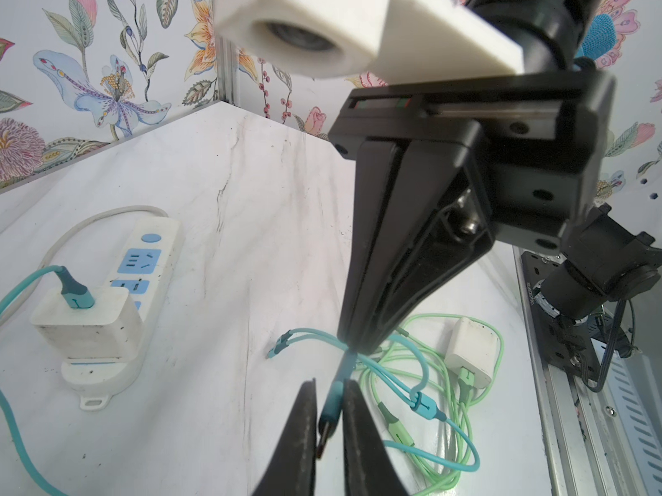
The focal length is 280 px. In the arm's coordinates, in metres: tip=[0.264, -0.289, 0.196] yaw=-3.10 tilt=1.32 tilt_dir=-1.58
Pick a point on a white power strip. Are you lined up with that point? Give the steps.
White power strip: at (99, 371)
Spot straight below the gripper: (329, 403)
Offset right in the image ≈ -0.162 m
Offset up in the image ≈ 0.067 m
Image right, in the arm's axes = (cos(yaw), sin(yaw)) = (cos(-3.10), sin(-3.10)) = (-0.999, -0.042)
Image up, in the arm's axes = (-sin(yaw), cos(yaw)) = (0.042, -0.999)
Move = offset right × image right + offset up × image up = -0.162 × (-0.999, -0.042) + 0.067 × (0.042, -0.999) = (0.165, -0.060) m
Goal = tip + move = (0.264, -0.289) + (0.165, -0.060) = (0.429, -0.349) m
Length of the move = √(0.165² + (-0.060)²) = 0.176 m
Lined up (within 0.02 m)? 0.176 ≥ 0.02, so no
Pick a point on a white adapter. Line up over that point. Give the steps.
White adapter: at (473, 350)
Spot straight below the gripper: (329, 403)
Offset right in the image ≈ 0.185 m
Offset up in the image ≈ 0.115 m
Image right, in the arm's axes = (cos(yaw), sin(yaw)) = (cos(-3.10), sin(-3.10)) = (-0.999, -0.042)
Image up, in the arm's axes = (-sin(yaw), cos(yaw)) = (0.042, -0.999)
Move = offset right × image right + offset up × image up = 0.185 × (-0.999, -0.042) + 0.115 × (0.042, -0.999) = (-0.180, -0.123) m
Goal = tip + move = (0.264, -0.289) + (-0.180, -0.123) = (0.084, -0.412) m
Length of the move = √((-0.180)² + (-0.123)²) = 0.218 m
Lined up before the move (within 0.02 m)? 0.218 ≥ 0.02, so no
